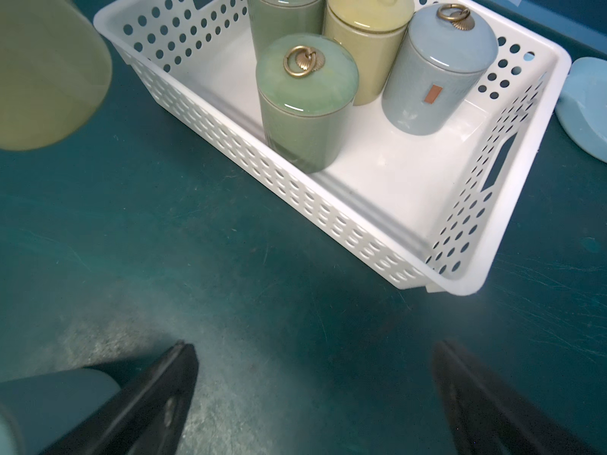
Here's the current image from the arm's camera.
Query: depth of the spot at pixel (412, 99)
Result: About 24.2 centimetres.
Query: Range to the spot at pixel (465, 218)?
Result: I'd say 20.9 centimetres.
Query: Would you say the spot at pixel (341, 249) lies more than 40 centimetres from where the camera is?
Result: Nope.
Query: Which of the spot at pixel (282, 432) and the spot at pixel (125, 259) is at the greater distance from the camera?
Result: The more distant is the spot at pixel (125, 259).
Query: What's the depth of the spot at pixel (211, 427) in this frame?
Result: I'd say 19.3 centimetres.
